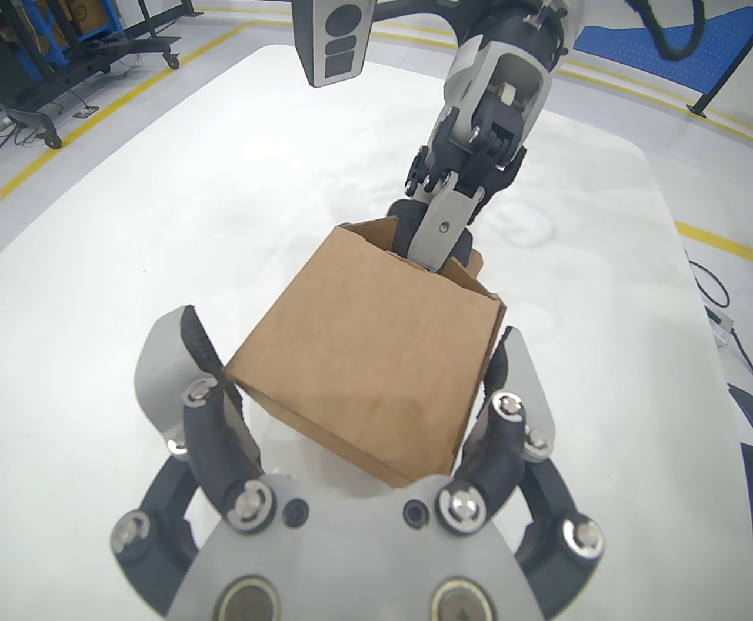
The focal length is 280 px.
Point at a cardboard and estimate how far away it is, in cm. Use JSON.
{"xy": [372, 352], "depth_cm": 10.0}
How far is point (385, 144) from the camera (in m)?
0.31
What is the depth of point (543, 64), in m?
0.14
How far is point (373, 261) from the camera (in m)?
0.12
